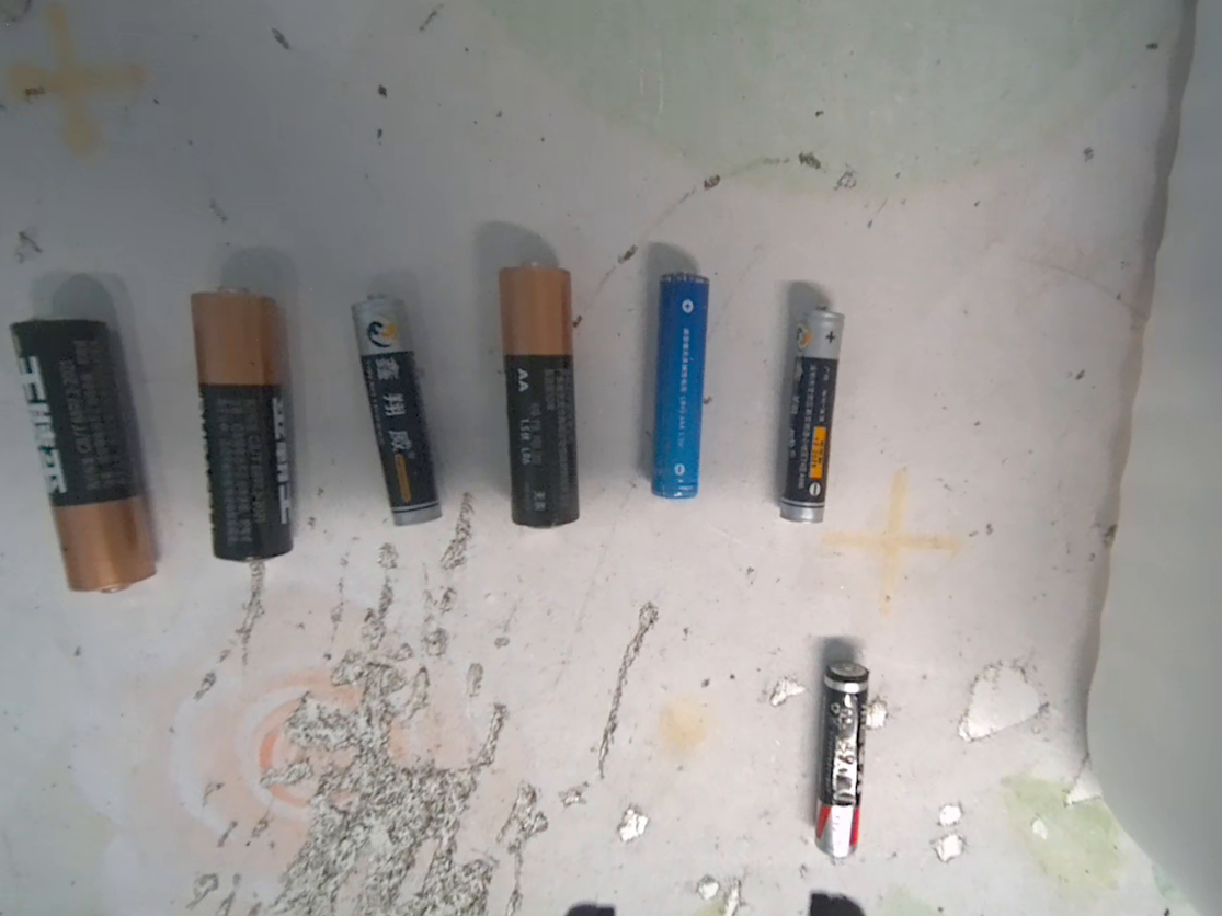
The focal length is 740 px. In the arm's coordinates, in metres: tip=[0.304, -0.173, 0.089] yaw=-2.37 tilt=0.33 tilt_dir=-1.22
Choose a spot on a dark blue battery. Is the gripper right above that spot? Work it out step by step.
Dark blue battery: at (680, 377)
Where the gripper would land: (671, 652)
Error right in the picture ≈ 0.002 m
Error up in the picture ≈ 0.059 m
Picture right, in the arm's axes = (cos(yaw), sin(yaw)) = (cos(-2.37), sin(-2.37)) = (-0.717, -0.697)
Picture up, in the arm's axes = (-sin(yaw), cos(yaw)) = (0.697, -0.717)
Move = error right * picture right + error up * picture up = 0.002 * (-0.717, -0.697) + 0.059 * (0.697, -0.717) = (0.040, -0.044) m
Goal = tip + move = (0.304, -0.173) + (0.040, -0.044) = (0.344, -0.217) m
Length of the move = sqrt(0.040^2 + (-0.044)^2) = 0.059 m
Lined up (within 0.02 m)? 0.059 >= 0.02, so no
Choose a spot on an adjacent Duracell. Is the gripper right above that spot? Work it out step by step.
Adjacent Duracell: at (233, 318)
Where the gripper would land: (671, 652)
Error right in the picture ≈ -0.082 m
Error up in the picture ≈ 0.071 m
Picture right, in the arm's axes = (cos(yaw), sin(yaw)) = (cos(-2.37), sin(-2.37)) = (-0.717, -0.697)
Picture up, in the arm's axes = (-sin(yaw), cos(yaw)) = (0.697, -0.717)
Move = error right * picture right + error up * picture up = -0.082 * (-0.717, -0.697) + 0.071 * (0.697, -0.717) = (0.108, 0.006) m
Goal = tip + move = (0.304, -0.173) + (0.108, 0.006) = (0.412, -0.167) m
Length of the move = sqrt(0.108^2 + 0.006^2) = 0.108 m
Lined up (within 0.02 m)? 0.108 >= 0.02, so no
